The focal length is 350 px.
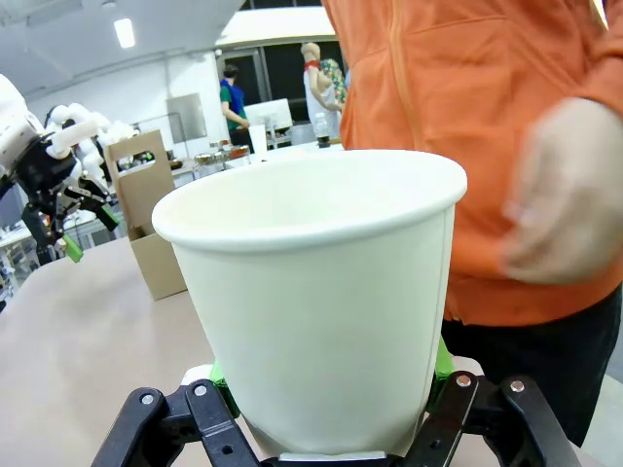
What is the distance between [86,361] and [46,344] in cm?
11.1

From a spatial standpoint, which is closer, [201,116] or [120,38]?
[120,38]

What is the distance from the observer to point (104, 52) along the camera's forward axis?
400.6cm

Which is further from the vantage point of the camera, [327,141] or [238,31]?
[238,31]

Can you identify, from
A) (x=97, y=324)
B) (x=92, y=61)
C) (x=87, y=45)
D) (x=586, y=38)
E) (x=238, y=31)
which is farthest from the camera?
(x=238, y=31)

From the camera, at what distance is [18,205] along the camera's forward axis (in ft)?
15.583

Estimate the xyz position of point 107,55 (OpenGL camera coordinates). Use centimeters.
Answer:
(-312.2, 283.5, -423.3)

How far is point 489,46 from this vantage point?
0.670 feet

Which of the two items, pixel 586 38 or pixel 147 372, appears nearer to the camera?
pixel 586 38

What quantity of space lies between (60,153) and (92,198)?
4.68 inches

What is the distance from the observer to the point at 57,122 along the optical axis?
62.83 inches

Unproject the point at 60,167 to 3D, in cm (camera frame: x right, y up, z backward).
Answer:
(-33.5, 9.9, -38.1)

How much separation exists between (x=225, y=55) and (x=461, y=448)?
21.523ft

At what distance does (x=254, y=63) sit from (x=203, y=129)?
4.916 feet

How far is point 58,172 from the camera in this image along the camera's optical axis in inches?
14.96

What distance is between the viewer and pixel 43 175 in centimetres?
37.1

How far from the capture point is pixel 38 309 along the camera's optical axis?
1.587 feet

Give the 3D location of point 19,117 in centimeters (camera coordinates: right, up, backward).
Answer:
(-38.6, 16.5, -33.0)

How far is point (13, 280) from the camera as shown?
1665 millimetres

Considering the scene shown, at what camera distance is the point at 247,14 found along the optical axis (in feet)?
17.176

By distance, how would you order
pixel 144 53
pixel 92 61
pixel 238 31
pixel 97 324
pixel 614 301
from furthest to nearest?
pixel 238 31, pixel 144 53, pixel 92 61, pixel 97 324, pixel 614 301

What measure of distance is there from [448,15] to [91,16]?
161.47 inches
